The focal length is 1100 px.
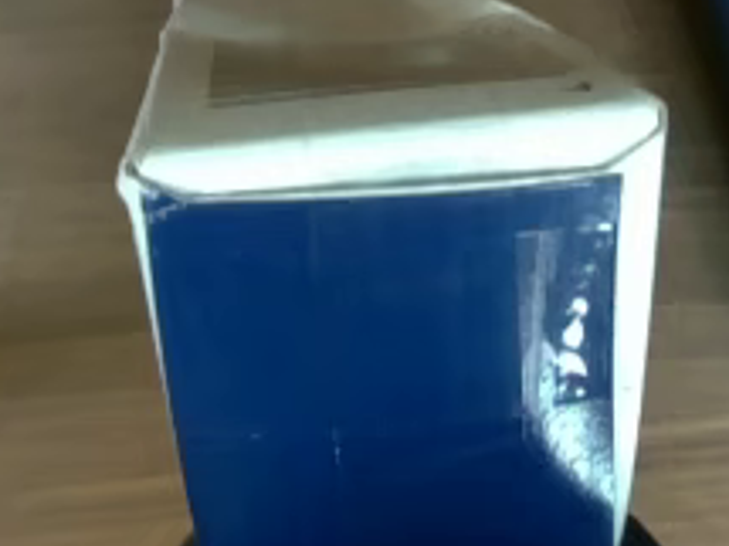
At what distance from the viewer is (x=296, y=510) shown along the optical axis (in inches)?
3.01

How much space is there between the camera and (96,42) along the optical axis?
0.714 feet

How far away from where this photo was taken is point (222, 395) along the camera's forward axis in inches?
2.86

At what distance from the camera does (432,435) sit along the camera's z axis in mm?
74

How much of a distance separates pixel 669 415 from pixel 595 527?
174 millimetres

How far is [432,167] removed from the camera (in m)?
0.066

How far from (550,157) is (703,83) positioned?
0.162 m

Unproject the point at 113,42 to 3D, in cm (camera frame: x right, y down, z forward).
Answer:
(-4.9, -4.6, 21.7)

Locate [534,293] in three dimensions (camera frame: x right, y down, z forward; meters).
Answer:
(0.011, 0.001, 0.070)

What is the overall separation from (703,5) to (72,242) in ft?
0.451

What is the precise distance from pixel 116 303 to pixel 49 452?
3.9 centimetres

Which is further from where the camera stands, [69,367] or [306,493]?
[69,367]

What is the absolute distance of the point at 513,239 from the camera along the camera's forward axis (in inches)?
2.68

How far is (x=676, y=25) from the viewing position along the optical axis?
211 mm

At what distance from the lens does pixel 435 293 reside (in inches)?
2.73

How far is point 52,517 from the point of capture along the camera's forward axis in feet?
0.848

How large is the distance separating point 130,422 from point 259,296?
18.7 cm

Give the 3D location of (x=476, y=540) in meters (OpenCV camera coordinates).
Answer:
(0.008, 0.018, 0.077)
